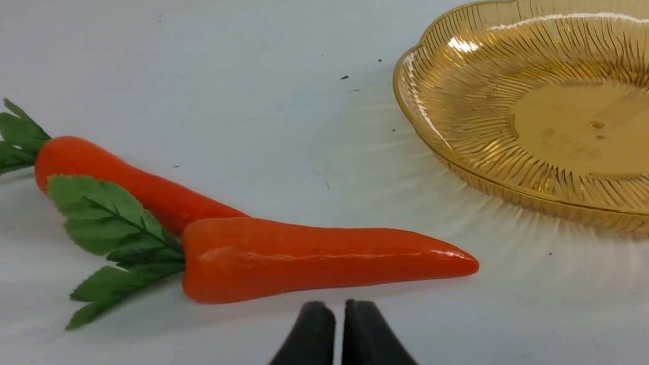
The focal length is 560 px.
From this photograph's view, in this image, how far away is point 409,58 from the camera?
1.222ft

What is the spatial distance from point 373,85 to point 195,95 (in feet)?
0.45

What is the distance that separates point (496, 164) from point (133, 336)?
0.727ft

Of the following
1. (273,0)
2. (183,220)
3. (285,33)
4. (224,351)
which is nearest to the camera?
(224,351)

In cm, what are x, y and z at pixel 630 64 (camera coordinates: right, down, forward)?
(21.3, -8.2, 39.6)

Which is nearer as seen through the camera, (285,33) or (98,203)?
(98,203)

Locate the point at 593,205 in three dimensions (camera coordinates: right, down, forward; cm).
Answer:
(12.4, 1.1, 25.9)

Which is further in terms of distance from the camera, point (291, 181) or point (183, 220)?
point (291, 181)

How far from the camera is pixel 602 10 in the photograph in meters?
0.41

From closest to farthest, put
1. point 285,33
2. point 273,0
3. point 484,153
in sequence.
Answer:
point 484,153
point 285,33
point 273,0

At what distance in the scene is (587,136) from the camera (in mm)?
350

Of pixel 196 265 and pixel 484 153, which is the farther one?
pixel 484 153

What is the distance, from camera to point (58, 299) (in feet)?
0.94

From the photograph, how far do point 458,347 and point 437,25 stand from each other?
0.779 ft

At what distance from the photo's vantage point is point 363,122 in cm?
38.8

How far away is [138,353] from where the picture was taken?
0.844 feet

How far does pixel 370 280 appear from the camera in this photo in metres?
0.27

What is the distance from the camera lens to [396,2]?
536 mm

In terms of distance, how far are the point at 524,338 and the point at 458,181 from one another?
111mm

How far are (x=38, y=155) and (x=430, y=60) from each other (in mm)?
255

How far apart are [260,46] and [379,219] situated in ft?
0.79

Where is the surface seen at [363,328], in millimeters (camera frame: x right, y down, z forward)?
(7, 26, 100)

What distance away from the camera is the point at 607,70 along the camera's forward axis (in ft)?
1.31
